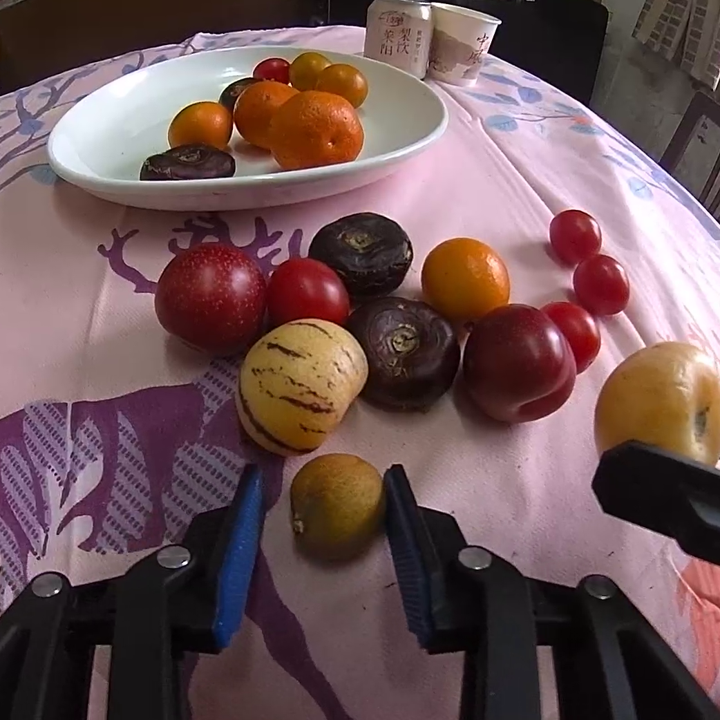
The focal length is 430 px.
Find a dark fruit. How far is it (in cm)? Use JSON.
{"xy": [410, 345], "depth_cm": 13.9}
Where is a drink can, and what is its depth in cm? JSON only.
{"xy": [399, 23], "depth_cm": 28.5}
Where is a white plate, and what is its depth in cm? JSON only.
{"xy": [99, 145], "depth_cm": 22.3}
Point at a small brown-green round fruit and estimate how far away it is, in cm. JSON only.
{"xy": [337, 500], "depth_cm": 10.5}
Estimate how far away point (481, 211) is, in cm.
21.7
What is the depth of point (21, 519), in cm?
11.3
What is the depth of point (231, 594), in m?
0.08
